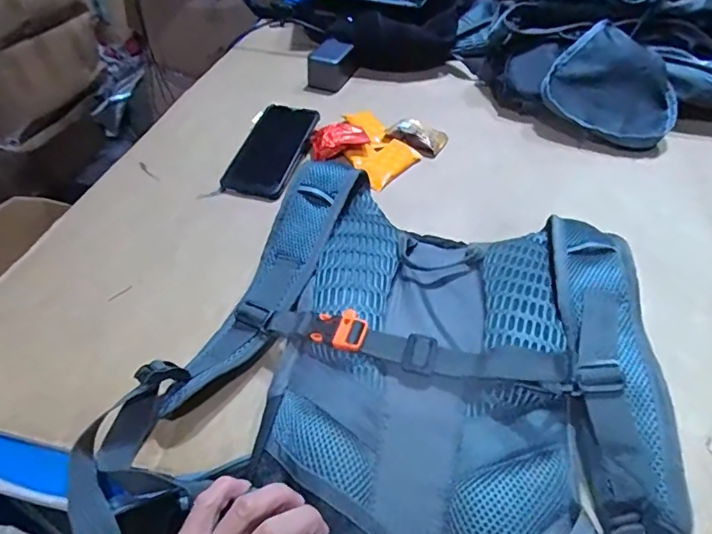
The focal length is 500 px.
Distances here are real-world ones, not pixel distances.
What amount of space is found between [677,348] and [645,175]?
297 millimetres

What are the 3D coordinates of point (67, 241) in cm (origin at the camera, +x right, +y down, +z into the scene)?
(-31.4, -2.8, 53.0)

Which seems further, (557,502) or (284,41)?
(284,41)

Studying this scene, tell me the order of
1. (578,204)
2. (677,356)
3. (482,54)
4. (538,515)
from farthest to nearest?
(482,54) → (578,204) → (677,356) → (538,515)

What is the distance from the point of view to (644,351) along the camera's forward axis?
36.7cm

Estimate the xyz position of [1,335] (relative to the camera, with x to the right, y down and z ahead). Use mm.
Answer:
(-316, 61, 433)

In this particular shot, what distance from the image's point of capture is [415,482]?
33.0 cm

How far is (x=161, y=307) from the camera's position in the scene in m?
0.48

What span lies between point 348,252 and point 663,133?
49.8 centimetres

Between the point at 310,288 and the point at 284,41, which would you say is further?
the point at 284,41

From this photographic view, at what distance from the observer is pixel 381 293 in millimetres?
436

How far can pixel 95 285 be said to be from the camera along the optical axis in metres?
0.47

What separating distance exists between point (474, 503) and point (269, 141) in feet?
1.67

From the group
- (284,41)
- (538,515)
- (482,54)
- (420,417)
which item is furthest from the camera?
(284,41)

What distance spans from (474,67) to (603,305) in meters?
0.59

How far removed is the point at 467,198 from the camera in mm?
616

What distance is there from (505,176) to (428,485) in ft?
1.44

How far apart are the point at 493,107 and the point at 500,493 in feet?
2.00

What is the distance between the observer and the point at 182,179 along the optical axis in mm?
620

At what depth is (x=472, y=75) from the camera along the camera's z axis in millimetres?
853

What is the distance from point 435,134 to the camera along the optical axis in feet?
2.27

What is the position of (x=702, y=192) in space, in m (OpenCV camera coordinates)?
(0.412, -0.089, 0.614)

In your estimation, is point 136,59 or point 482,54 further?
point 136,59
